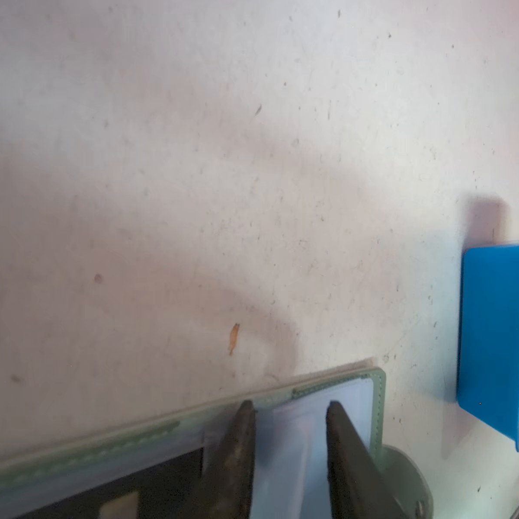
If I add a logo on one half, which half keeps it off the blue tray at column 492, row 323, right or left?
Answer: Left.
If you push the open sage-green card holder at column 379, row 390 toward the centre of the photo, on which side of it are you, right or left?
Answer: Right.
